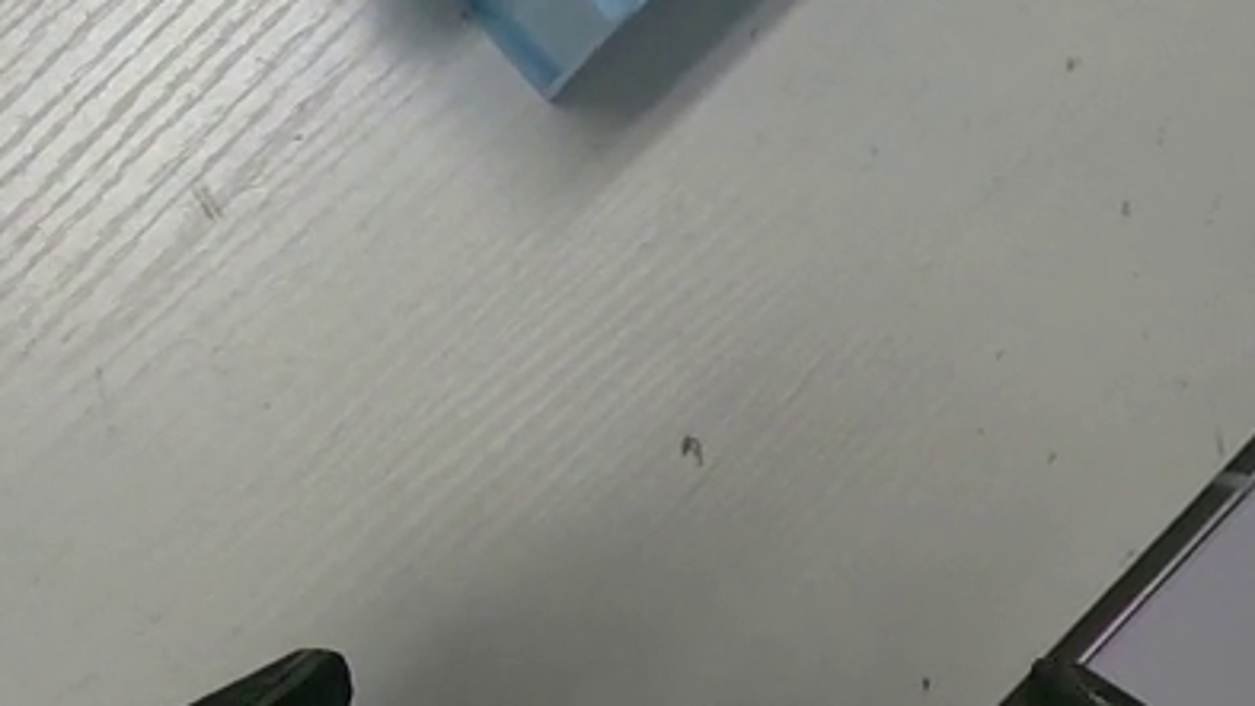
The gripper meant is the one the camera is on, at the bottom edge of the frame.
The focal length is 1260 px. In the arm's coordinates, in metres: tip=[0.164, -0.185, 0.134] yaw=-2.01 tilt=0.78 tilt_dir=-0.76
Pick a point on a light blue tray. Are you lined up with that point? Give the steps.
Light blue tray: pixel (576, 4)
Spot straight below the gripper: (534, 535)
Gap right in the image ≈ -0.001 m
Gap up in the image ≈ 0.091 m
Image right, in the arm's axes = (cos(yaw), sin(yaw)) = (cos(-2.01), sin(-2.01)) = (-0.425, -0.905)
Image up, in the arm's axes = (-sin(yaw), cos(yaw)) = (0.905, -0.425)
Move = gap right × image right + gap up × image up = -0.001 × (-0.425, -0.905) + 0.091 × (0.905, -0.425) = (0.083, -0.038) m
New position = tip + move = (0.164, -0.185) + (0.083, -0.038) = (0.247, -0.223) m
Length of the move = √(0.083² + (-0.038)²) = 0.091 m
Lined up (within 0.02 m)? 0.091 ≥ 0.02, so no
